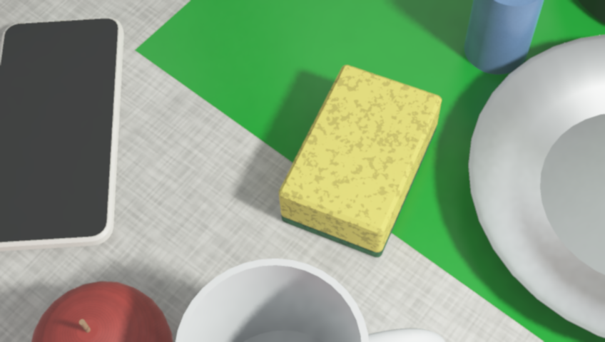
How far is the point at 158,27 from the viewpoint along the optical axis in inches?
21.93

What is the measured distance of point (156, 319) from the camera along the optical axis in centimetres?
41.6

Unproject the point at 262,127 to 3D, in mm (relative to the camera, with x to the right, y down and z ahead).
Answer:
(-23, -25, 519)

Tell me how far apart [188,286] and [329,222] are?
0.081m

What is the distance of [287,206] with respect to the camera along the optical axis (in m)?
0.469

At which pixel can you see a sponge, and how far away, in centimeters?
(359,160), 46.8 centimeters

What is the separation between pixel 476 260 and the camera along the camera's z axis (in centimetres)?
47.4

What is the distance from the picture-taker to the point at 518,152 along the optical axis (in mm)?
493

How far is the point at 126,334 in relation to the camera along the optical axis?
1.316 ft

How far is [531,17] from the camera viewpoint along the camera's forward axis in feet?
1.611

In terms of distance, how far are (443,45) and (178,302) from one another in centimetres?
21.9

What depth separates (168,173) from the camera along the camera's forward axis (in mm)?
506

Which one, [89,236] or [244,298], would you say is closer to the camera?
[244,298]

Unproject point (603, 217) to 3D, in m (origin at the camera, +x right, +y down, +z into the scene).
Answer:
(0.159, 0.025, 0.480)

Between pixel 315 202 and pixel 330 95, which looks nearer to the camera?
pixel 315 202

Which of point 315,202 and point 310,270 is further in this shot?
point 315,202

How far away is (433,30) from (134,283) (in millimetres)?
233

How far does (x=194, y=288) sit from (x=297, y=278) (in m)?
0.097
